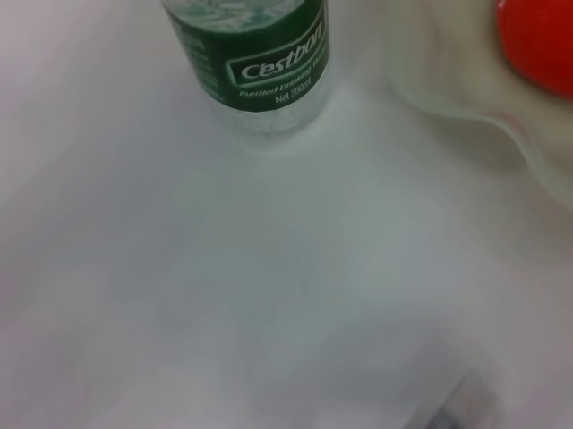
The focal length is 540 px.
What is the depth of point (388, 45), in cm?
25.5
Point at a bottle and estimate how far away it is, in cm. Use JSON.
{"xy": [257, 53], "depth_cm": 17.8}
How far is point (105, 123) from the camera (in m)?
0.26
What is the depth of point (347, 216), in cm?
23.3
